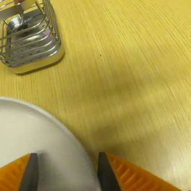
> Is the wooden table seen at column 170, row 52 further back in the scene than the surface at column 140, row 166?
Yes.
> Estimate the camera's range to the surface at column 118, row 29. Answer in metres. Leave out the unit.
0.216
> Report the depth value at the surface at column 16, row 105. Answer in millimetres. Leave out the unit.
175
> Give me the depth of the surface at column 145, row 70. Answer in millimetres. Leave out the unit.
188
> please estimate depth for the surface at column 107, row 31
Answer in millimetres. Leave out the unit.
217
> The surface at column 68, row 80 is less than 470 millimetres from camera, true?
Yes.
